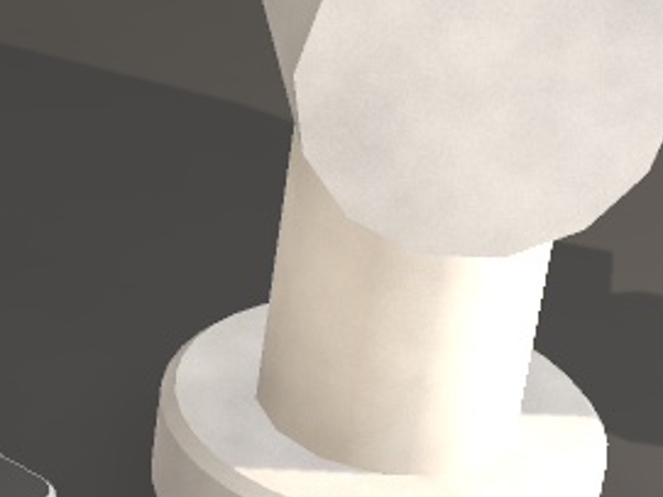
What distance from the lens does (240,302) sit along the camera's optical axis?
3.068 feet

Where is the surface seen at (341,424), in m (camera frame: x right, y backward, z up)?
(0.003, -0.781, -0.052)

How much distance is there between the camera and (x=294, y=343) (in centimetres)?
78.3

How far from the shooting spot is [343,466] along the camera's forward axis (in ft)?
2.58

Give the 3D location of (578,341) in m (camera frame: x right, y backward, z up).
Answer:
(0.087, -0.943, -0.033)

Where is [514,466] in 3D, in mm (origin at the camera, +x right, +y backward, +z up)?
(55, -798, -65)

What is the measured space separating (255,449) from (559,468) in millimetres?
92

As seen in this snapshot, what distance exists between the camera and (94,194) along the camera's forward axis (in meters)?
0.99

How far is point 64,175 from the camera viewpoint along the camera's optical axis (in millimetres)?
1002

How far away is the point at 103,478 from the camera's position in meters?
0.83

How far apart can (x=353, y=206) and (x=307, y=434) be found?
97 mm

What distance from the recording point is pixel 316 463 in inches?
30.91

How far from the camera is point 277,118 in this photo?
3.513ft

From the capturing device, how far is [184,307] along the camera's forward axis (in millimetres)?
927
